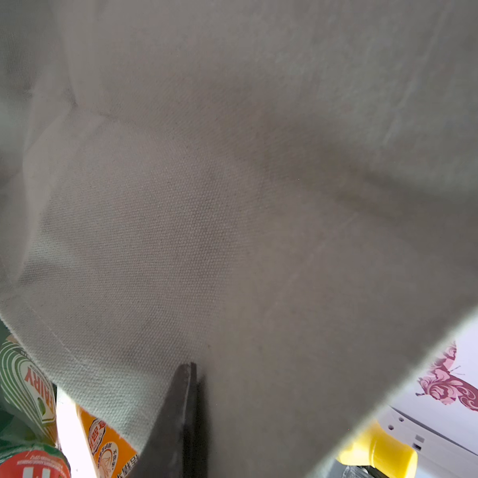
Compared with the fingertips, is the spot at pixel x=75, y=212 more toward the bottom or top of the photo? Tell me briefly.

The spot at pixel x=75, y=212 is closer to the top edge than the fingertips.

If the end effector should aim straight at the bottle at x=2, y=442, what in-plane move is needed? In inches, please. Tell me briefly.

About 3.8 in left and 2.2 in down.

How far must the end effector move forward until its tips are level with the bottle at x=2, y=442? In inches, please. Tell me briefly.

Approximately 0.4 in.

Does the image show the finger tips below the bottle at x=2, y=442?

No.

